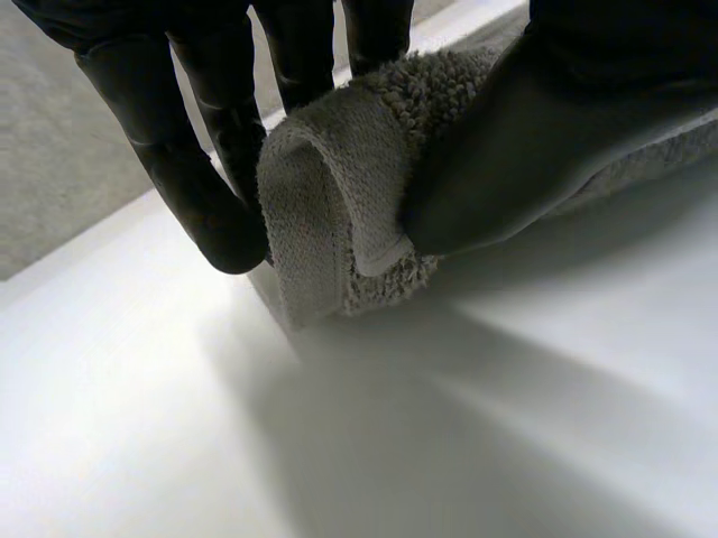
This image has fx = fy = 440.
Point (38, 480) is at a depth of 17.9 cm.
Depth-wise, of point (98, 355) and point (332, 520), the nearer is point (332, 520).
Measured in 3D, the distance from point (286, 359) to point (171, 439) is 5.2 cm.
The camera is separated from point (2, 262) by 54.1 cm.
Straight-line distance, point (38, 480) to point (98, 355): 7.7 cm.
